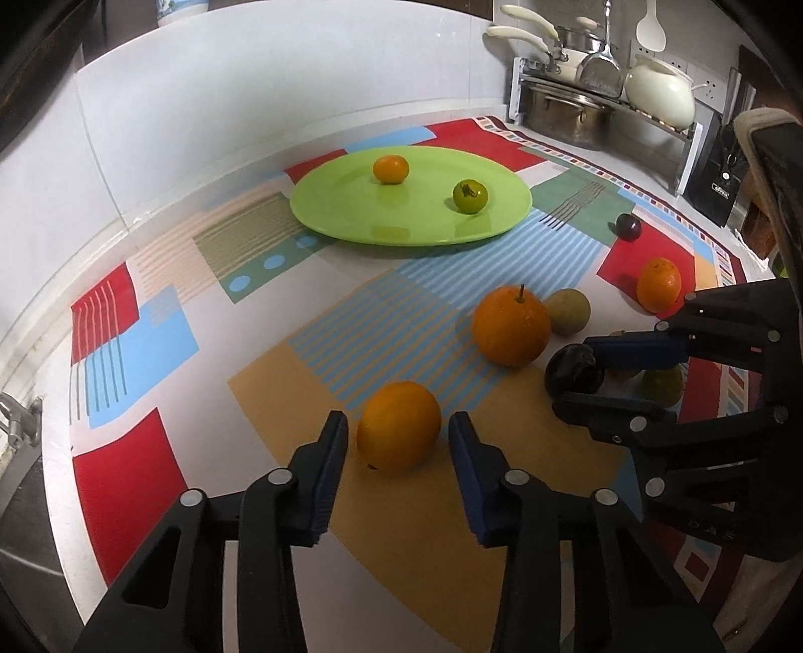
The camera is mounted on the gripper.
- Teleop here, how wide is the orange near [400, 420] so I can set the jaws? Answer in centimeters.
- 2.9 cm.
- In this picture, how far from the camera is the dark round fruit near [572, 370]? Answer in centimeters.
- 12.3 cm.
